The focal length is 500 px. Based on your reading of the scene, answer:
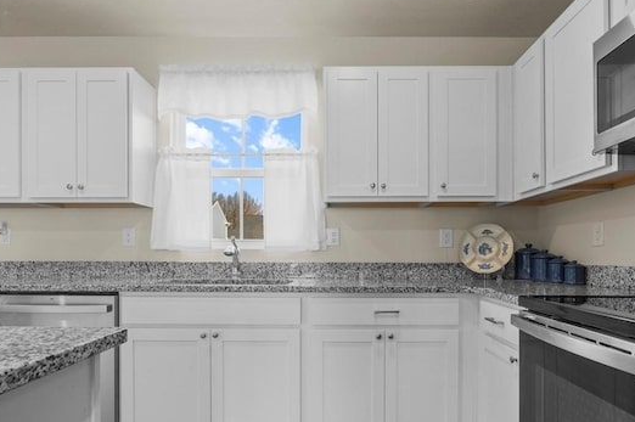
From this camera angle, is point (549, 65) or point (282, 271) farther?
point (282, 271)

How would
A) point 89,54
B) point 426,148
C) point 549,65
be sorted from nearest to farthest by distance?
point 549,65 < point 426,148 < point 89,54

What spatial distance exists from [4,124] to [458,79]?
8.24 ft

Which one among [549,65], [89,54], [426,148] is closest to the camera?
[549,65]

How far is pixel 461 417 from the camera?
2.37 meters

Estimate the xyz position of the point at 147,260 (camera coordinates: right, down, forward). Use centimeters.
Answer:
(-105, 31, 313)

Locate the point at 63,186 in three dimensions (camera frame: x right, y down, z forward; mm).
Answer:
(-1401, -133, 2822)

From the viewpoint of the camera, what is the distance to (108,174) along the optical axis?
2814 millimetres

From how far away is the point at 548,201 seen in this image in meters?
2.84

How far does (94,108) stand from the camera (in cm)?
281

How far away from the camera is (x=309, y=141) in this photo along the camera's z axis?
10.3 ft

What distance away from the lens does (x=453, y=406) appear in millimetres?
2376

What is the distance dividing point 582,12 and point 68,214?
2.95 metres

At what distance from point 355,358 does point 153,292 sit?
1.03 m

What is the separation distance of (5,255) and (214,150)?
146 cm

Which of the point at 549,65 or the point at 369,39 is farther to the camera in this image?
the point at 369,39

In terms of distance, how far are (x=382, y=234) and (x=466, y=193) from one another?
0.59m

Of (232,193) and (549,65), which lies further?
(232,193)

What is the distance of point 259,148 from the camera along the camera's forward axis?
321 cm

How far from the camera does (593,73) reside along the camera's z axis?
1775mm

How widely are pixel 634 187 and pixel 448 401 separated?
1279 millimetres

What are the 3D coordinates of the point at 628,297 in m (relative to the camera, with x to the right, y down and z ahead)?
(1.06, 0.29, 1.67)

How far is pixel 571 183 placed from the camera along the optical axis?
202cm
